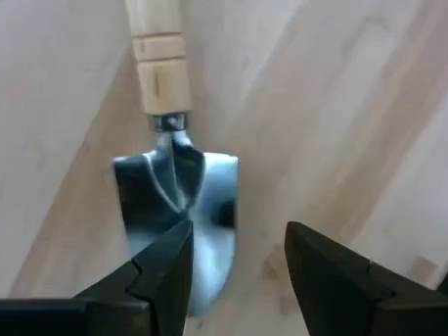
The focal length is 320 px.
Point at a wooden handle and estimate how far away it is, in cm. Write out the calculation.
Position in the image: (152, 30)
Opposite edges: (136, 58), (184, 51)
Size in the image = sqrt((184 - 136)^2 + (58 - 51)^2) = 49 px
Actual size ≈ 1.9 cm
Depth = focal length * actual size / size in the image = 320 * 1.9 / 49 = 12.4 cm
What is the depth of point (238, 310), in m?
0.178
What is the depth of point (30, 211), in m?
0.133
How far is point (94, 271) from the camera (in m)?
0.148
